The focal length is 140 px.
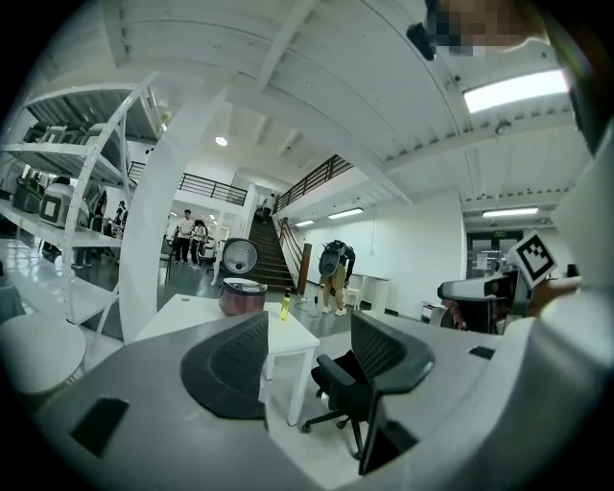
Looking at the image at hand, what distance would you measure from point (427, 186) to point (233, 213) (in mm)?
6439

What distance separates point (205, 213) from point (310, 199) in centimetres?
444.4

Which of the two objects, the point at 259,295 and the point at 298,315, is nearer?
the point at 259,295

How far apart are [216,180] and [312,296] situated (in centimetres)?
596.7

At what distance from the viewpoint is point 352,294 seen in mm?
2846

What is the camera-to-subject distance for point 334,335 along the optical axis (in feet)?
5.46

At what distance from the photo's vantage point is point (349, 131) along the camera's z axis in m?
1.56

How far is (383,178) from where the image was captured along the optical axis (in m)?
2.07

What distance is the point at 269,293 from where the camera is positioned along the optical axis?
9.849ft

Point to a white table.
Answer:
(169, 315)

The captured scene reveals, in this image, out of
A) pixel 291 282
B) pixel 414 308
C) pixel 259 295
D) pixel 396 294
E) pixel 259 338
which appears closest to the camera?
pixel 259 338

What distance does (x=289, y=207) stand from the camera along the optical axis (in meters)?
5.08

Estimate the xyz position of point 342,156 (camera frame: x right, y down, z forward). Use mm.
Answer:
(439, -1190, 1781)

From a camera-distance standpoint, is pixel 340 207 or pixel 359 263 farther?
pixel 340 207

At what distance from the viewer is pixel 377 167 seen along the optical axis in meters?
1.89

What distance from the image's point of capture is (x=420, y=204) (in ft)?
8.30

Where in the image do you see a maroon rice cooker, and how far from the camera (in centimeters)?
[242,297], 64.3 centimeters

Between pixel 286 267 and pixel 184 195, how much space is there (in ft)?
16.79

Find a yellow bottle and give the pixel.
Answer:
[286,307]

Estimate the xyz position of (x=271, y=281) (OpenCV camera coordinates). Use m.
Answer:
(-0.935, 0.940, 3.434)
